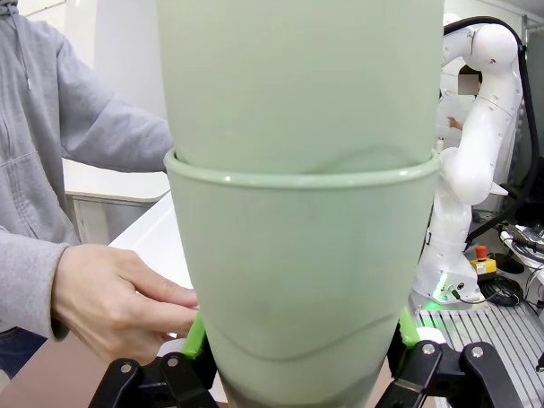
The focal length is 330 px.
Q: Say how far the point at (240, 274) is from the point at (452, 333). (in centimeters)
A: Somewhere around 80.3 cm.
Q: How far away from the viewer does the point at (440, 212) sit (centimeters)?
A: It's about 76.6 cm away.
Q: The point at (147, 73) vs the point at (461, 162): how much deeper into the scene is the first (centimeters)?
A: 168.7 cm.
